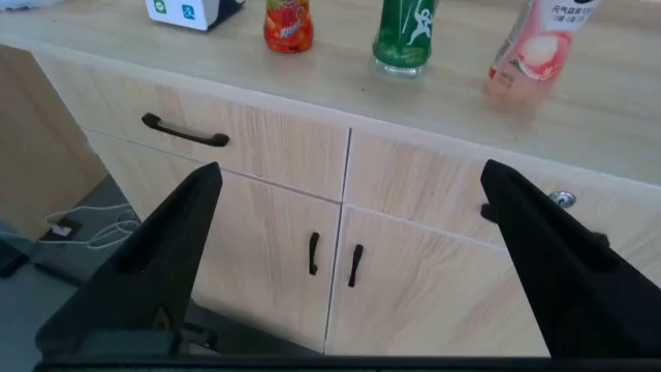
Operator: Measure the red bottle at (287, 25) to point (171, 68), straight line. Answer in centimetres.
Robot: 14.8 cm
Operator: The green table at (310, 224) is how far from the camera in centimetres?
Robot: This photo doesn't show any green table.
